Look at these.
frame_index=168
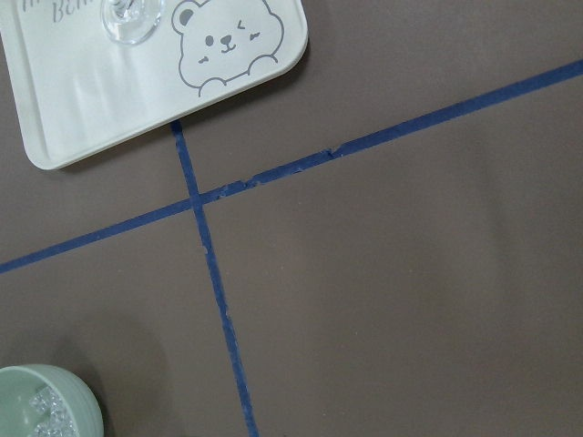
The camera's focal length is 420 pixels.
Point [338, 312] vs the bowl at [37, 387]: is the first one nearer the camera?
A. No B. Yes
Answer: B
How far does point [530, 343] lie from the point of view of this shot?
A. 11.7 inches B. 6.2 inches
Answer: A
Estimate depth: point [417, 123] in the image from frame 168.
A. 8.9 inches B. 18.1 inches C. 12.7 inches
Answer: C
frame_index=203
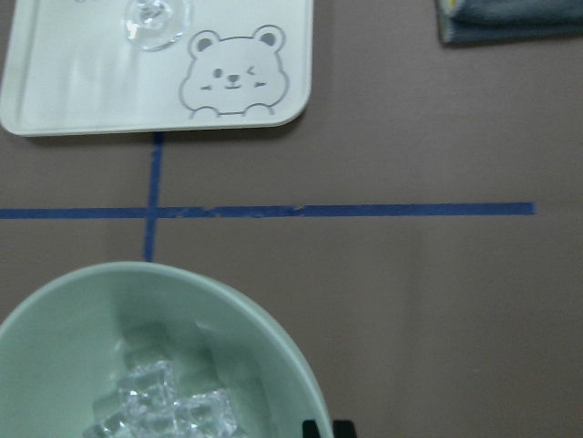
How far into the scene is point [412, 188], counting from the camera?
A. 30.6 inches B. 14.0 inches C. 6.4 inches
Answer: B
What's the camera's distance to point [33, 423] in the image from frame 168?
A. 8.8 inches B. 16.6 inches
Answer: B
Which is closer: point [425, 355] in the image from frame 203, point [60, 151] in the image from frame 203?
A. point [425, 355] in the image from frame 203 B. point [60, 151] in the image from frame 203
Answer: A
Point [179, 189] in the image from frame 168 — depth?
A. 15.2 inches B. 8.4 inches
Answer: A
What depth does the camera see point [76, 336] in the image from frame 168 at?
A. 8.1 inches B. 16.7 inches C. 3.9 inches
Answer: B
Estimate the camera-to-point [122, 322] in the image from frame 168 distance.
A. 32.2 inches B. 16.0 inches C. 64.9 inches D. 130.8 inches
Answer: B
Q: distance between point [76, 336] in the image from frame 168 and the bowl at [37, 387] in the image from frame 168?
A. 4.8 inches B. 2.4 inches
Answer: B
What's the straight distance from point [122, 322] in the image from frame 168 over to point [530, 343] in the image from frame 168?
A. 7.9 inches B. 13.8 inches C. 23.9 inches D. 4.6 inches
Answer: B
